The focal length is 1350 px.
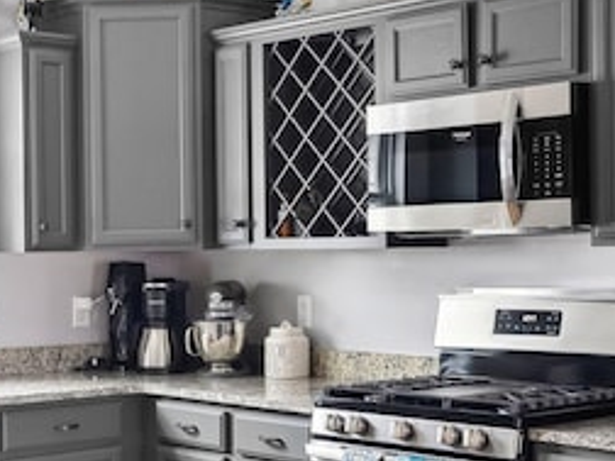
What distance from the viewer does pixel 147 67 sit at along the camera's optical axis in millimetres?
4836

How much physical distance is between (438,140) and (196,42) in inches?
45.2

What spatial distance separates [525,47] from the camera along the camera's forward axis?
391 centimetres

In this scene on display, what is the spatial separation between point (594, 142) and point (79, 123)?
1.98 metres

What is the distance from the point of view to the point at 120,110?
4.84 meters

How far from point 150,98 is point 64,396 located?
113cm

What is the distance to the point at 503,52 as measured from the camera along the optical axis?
3.96 metres

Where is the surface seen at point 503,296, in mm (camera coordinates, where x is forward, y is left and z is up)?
(4263, -610, -206)

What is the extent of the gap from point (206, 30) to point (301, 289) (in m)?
1.02

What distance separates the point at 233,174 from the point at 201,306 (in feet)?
2.75

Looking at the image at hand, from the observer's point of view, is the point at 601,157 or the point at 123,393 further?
the point at 123,393

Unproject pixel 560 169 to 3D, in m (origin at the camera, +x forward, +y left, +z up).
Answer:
(3.77, -0.69, 0.17)

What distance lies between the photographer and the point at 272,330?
4923 mm

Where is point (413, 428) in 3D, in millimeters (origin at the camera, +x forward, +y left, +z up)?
(3677, -286, -536)

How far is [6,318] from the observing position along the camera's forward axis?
5069 mm

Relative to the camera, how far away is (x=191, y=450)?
4.48 meters

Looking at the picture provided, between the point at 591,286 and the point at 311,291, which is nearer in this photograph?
the point at 591,286

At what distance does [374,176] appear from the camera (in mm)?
4247

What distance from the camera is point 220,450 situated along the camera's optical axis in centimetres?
437

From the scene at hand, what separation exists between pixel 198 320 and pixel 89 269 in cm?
52

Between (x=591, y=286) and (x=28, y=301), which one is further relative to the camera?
(x=28, y=301)
